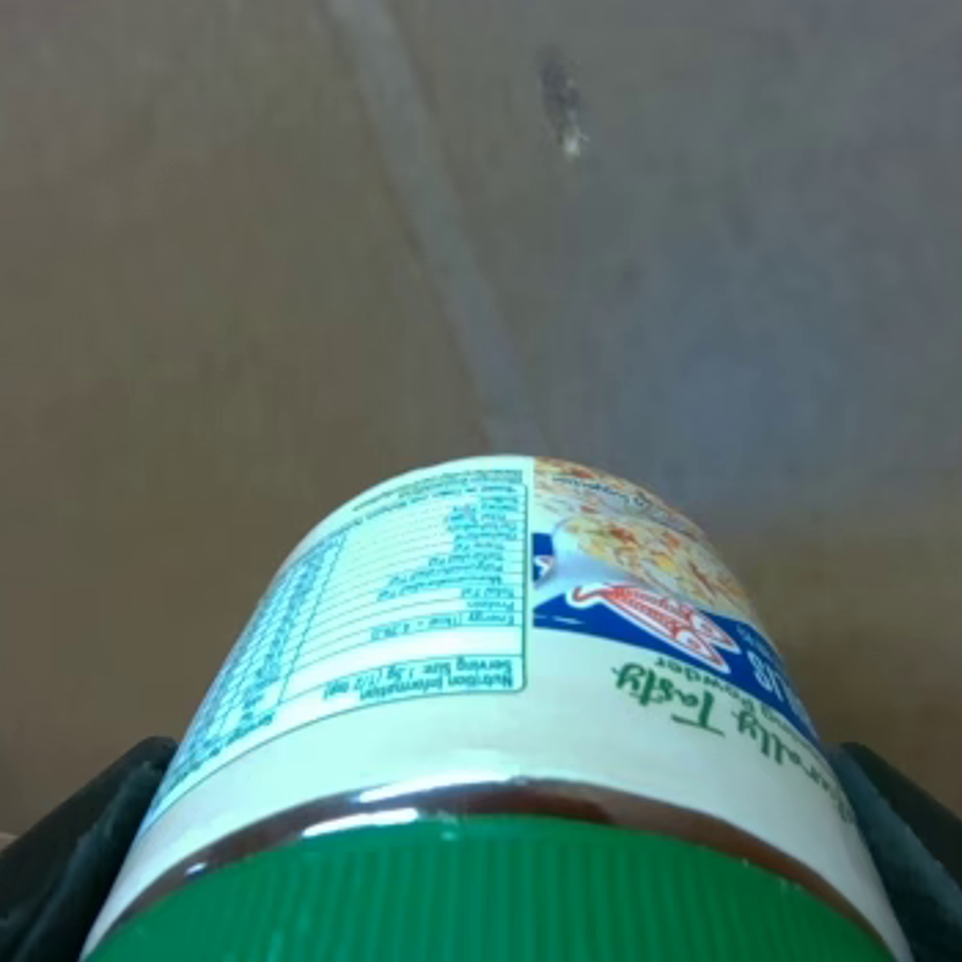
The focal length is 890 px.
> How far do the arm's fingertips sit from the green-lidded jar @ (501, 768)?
0.032 meters
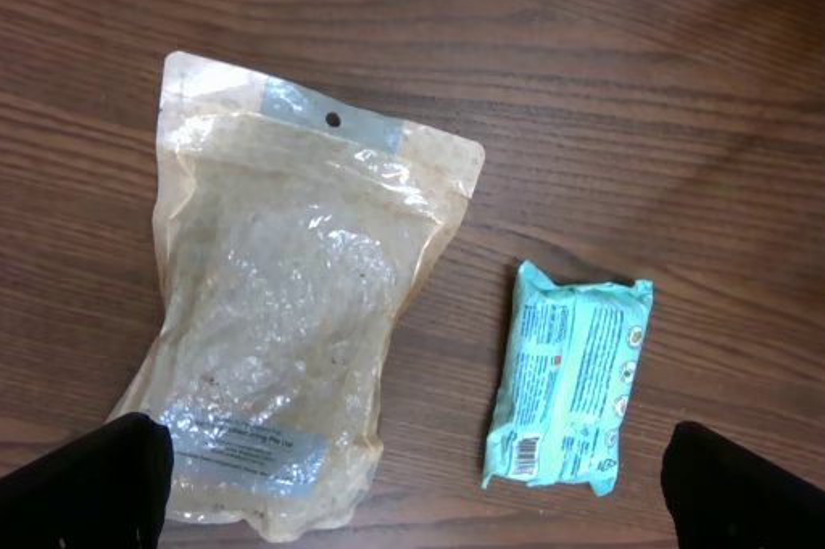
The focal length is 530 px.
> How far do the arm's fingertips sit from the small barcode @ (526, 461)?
0.218 meters
